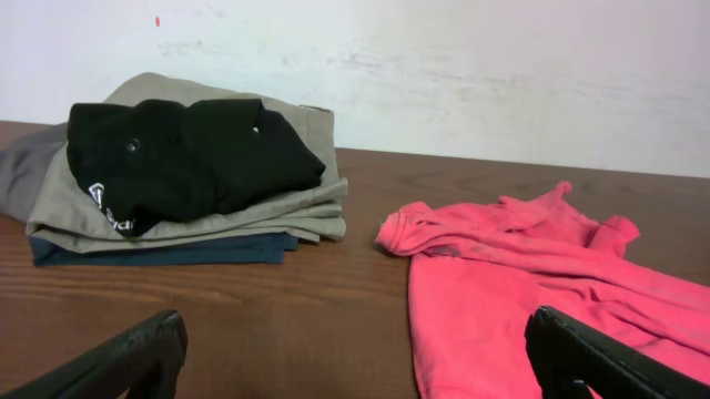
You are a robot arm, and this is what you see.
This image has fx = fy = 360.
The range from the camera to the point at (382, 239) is 0.39m.
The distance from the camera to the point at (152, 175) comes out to 0.32m.
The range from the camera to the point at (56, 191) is 0.31m.
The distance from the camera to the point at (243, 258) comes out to 0.35m.
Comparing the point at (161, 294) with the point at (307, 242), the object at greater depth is the point at (307, 242).
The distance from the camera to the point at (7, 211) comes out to 0.34m.
